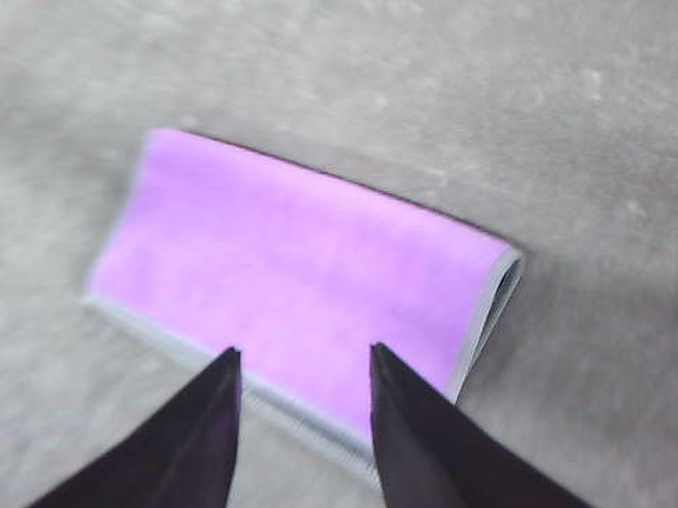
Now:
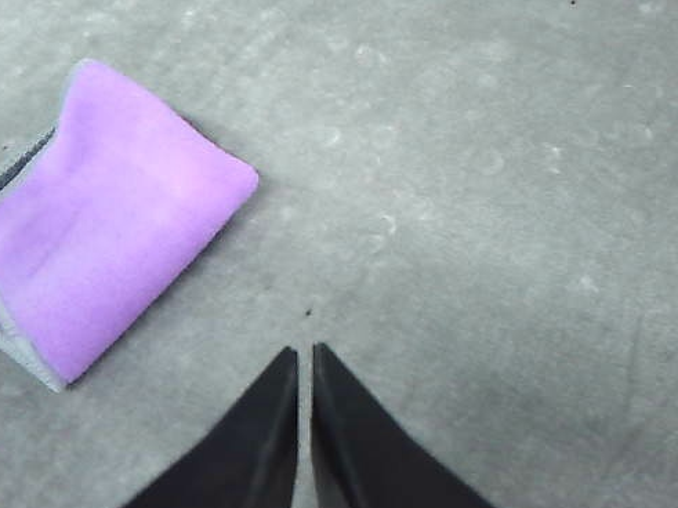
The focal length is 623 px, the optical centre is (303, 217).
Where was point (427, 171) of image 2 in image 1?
[470, 120]
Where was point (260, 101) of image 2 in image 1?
[307, 76]
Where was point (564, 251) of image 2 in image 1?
[609, 179]
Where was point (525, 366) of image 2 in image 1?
[577, 295]
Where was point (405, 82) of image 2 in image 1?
[440, 29]
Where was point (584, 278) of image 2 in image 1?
[631, 202]
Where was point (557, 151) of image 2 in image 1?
[597, 76]
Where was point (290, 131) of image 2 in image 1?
[339, 102]
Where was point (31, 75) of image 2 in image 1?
[109, 88]
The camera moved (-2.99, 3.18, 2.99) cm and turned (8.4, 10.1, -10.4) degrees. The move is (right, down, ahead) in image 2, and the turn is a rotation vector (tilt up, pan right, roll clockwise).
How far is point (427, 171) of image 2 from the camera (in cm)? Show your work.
Same point in image 1: (470, 120)
Lens distortion: small
With the camera's turn undone = (470, 120) rotated by (-8.4, -10.1, 10.4) degrees = (362, 234)
Disparity in x = 362 - 427 = -65 px
Pixels from centre = 362 - 303 = 59 px
Depth = (focal length · move right - pixels from centre · move ahead) / disparity = (623 · (-2.99) - 59 · 2.99) / (-65) = (-1862.77 - 176.41) / (-65) = -2039.18 / (-65) = 31.4 cm
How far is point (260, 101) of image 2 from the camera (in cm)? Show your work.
Same point in image 1: (307, 76)
Lens distortion: small
With the camera's turn undone = (307, 76) rotated by (-8.4, -10.1, 10.4) degrees = (215, 161)
Disparity in y = 161 - 101 = 60 px
Pixels from centre = 161 - 217 = -56 px
Depth = (focal length · move down - pixels from centre · move ahead) / disparity = (623 · 3.18 - (-56) · 2.99) / 60 = (1981.14 - (-167.44)) / 60 = 2148.58 / 60 = 35.8 cm
